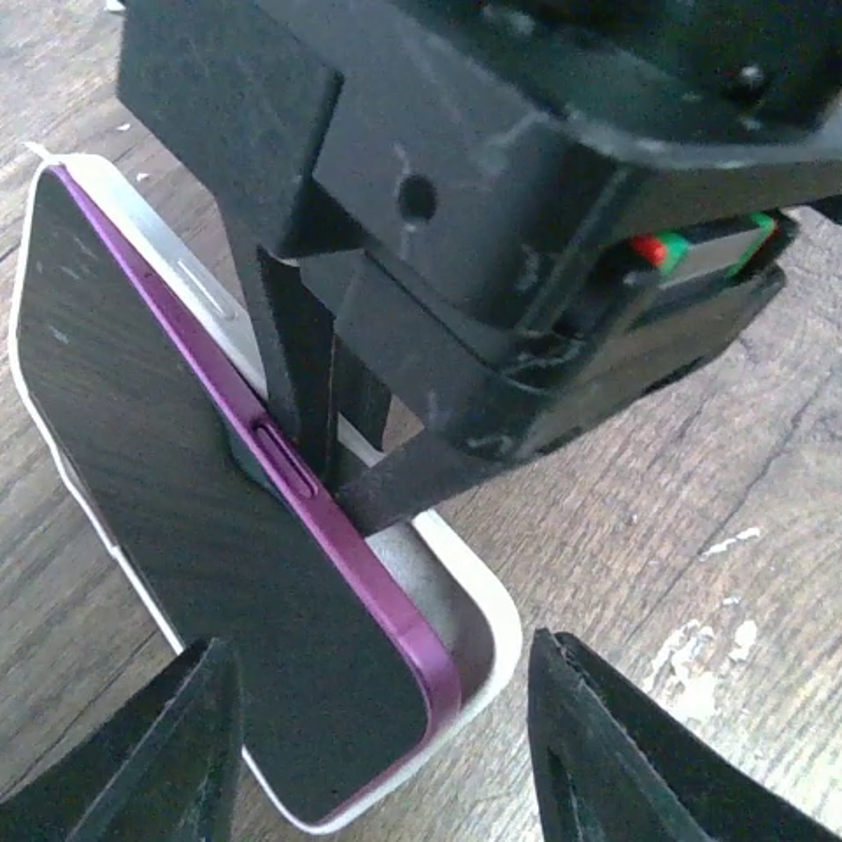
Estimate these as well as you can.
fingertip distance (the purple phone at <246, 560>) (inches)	1.8
